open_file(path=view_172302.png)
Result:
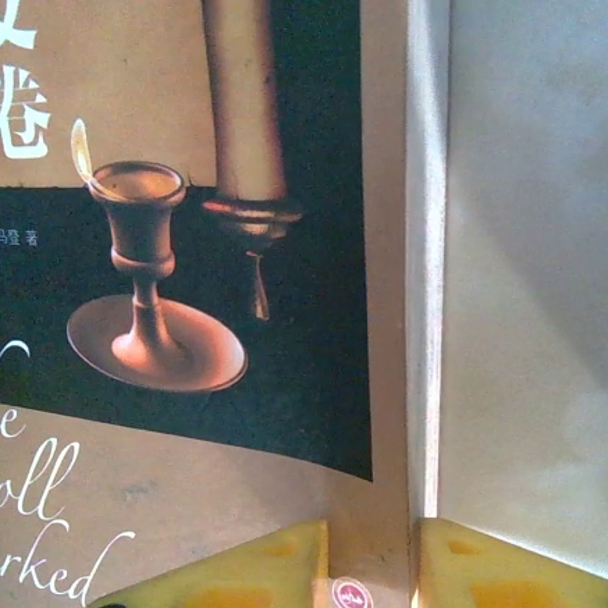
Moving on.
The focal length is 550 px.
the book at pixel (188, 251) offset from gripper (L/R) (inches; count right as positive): -1.1
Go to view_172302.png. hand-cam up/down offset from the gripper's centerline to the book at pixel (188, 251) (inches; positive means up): 1.9
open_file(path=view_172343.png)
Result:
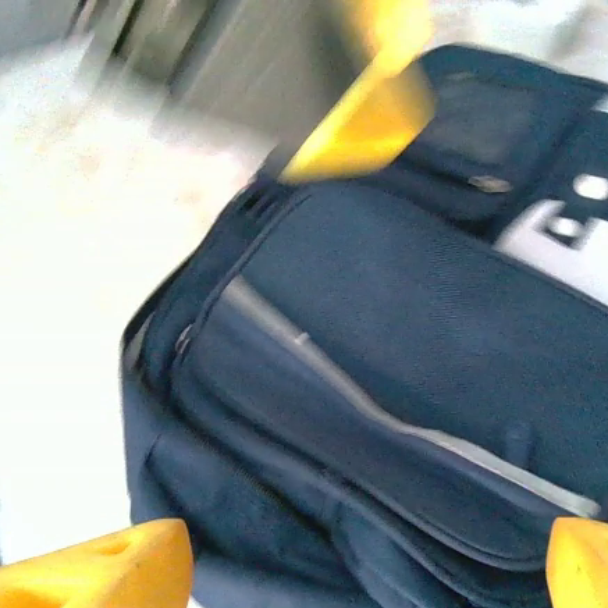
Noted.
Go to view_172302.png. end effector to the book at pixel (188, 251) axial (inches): 0.5
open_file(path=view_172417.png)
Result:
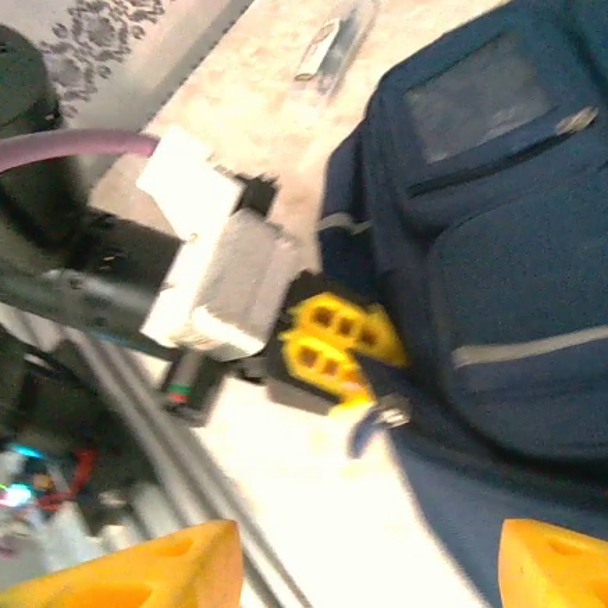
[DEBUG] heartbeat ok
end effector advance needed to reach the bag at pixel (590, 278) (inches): 5.8
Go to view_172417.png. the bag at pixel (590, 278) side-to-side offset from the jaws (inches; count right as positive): 3.6
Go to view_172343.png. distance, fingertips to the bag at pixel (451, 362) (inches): 7.7
